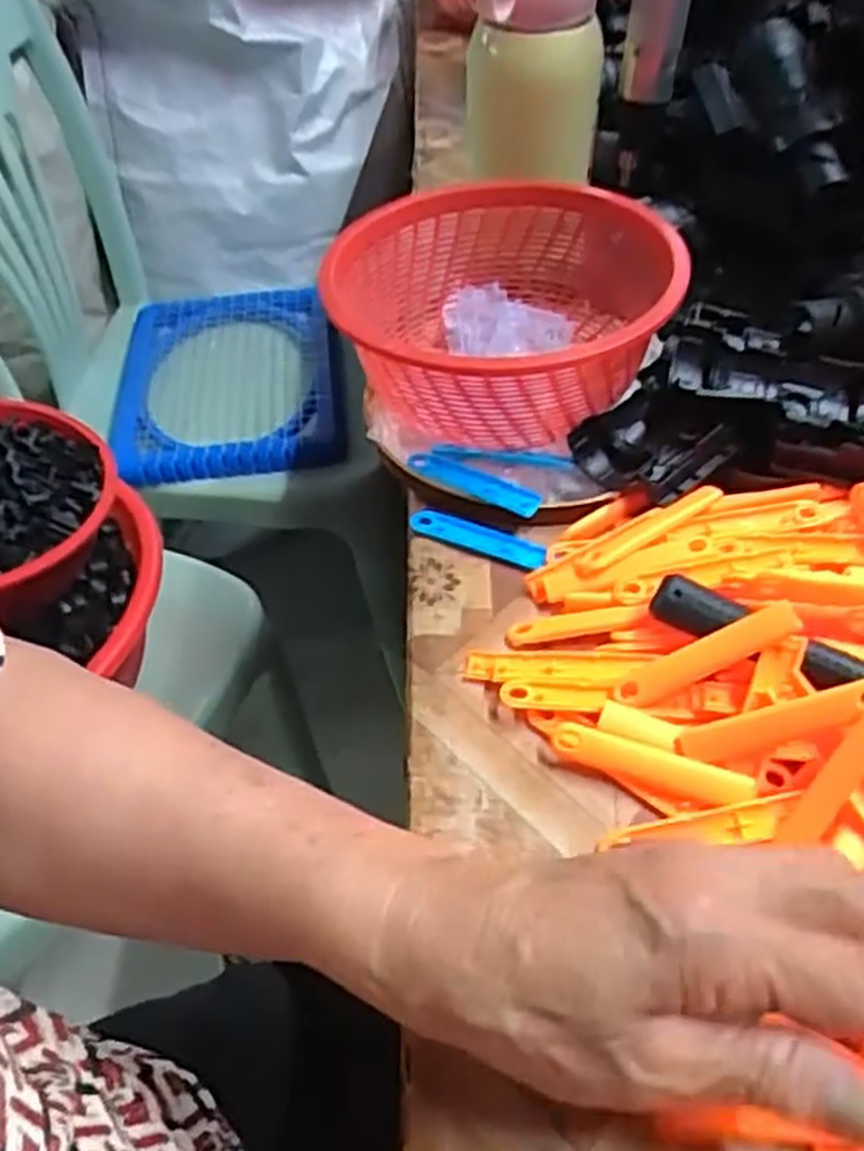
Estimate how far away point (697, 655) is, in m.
0.36
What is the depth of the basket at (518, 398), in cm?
48.8
